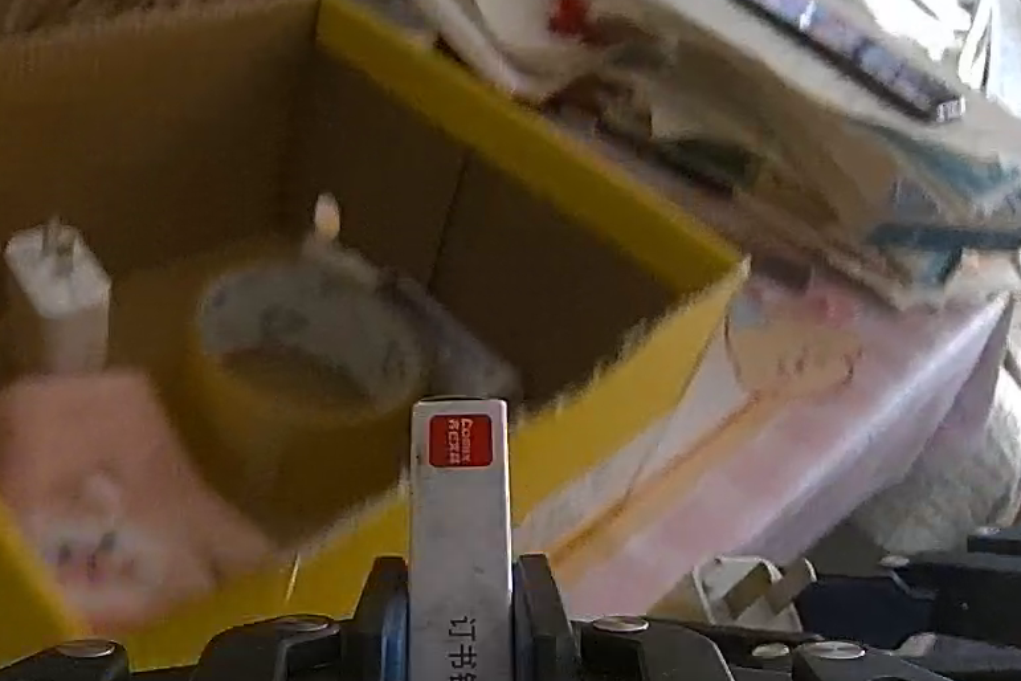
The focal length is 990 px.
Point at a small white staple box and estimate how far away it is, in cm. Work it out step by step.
Pixel: (460, 553)
Endpoints: (409, 587), (513, 587)
Size in pixels = 513 - 409 = 104 px
Actual size ~ 1.4 cm
Distance = focal length * actual size / size in pixels = 990 * 1.4 / 104 = 13.3 cm
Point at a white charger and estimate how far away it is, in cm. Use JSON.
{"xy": [56, 294], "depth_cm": 30.6}
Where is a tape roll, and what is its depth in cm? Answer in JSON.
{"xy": [307, 354], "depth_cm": 39.1}
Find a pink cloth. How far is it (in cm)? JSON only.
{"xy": [109, 486], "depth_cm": 29.5}
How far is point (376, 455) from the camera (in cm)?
32.4
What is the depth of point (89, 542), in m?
0.28
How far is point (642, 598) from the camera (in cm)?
34.5
